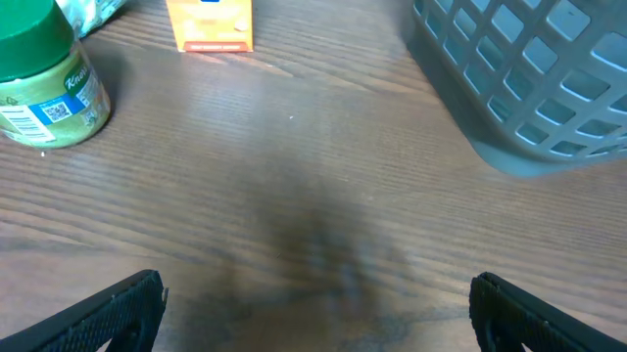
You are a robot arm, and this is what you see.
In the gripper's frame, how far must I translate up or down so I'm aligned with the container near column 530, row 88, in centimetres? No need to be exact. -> up: 4
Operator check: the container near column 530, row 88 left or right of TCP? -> right
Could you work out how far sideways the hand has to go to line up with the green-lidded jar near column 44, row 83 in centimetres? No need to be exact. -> left: 15
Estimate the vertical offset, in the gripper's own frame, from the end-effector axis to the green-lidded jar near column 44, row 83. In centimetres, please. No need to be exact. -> up: 4
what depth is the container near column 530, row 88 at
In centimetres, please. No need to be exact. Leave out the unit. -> 19
